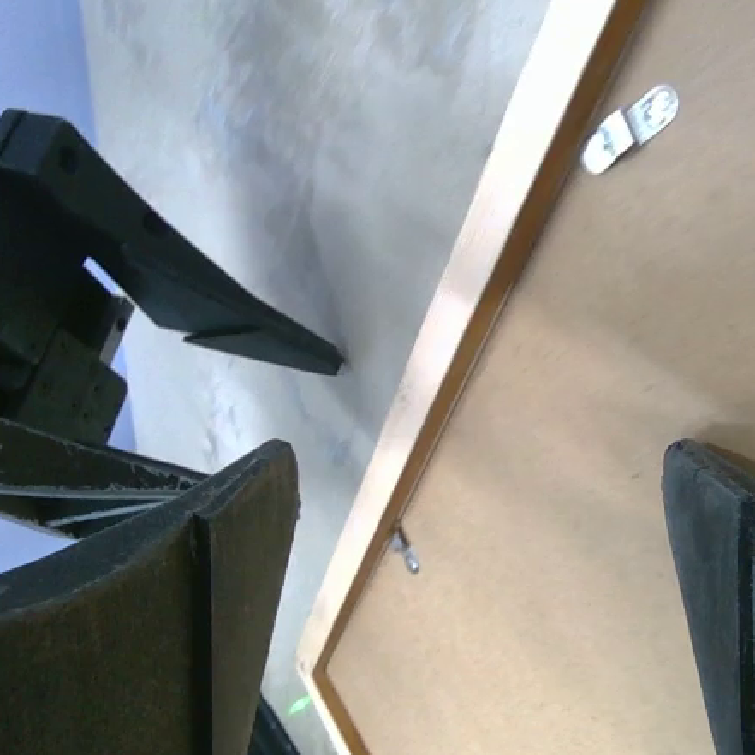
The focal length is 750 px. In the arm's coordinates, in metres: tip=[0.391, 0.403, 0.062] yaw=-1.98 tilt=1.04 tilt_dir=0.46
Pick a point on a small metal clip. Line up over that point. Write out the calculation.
Small metal clip: pixel (632, 125)
Going straight down, the gripper lands at: (602, 417)
Gap right in the image ≈ 0.008 m
Gap up in the image ≈ 0.064 m
Image right, in the arm's axes = (cos(yaw), sin(yaw)) = (cos(-1.98), sin(-1.98)) = (-0.398, -0.917)
Image up, in the arm's axes = (-sin(yaw), cos(yaw)) = (0.917, -0.398)
Move = gap right × image right + gap up × image up = 0.008 × (-0.398, -0.917) + 0.064 × (0.917, -0.398) = (0.056, -0.033) m
New position = tip + move = (0.391, 0.403) + (0.056, -0.033) = (0.447, 0.370) m
Length of the move = √(0.056² + (-0.033)²) = 0.065 m
Lined up already (within 0.02 m)? 0.065 ≥ 0.02, so no
